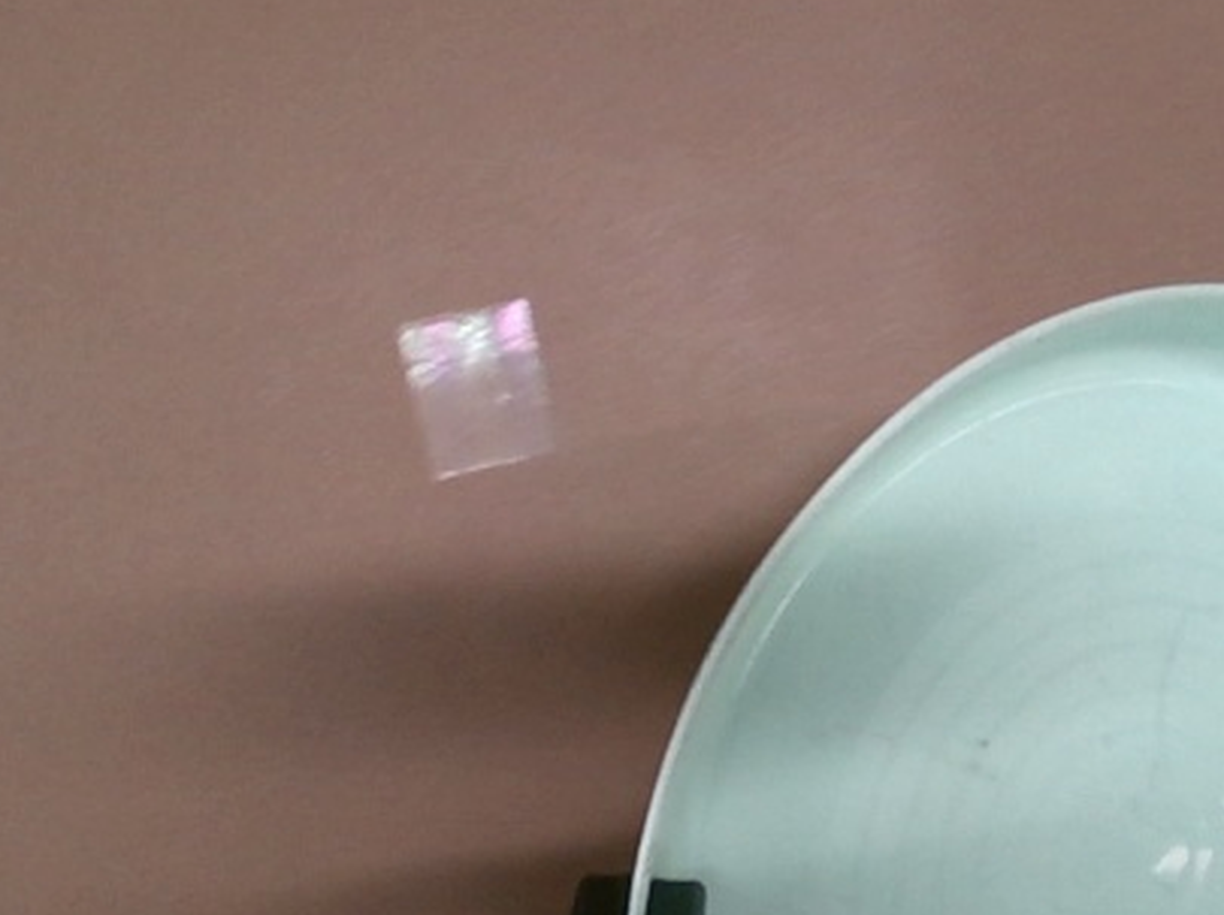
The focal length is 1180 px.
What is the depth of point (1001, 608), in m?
0.169
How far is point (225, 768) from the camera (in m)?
0.214
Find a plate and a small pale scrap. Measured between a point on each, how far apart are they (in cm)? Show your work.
Plate: at (1140, 750), depth ~ 18.1 cm
Small pale scrap: at (476, 375), depth ~ 21.3 cm
Difference across the image ~ 12.6 cm
Depth difference = 21.3 - 18.1 = 3.2 cm
Total distance = sqrt(difference across the image**2 + depth difference**2) = sqrt(12.6**2 + 3.2**2) = 13.0 cm
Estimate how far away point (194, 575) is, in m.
0.212
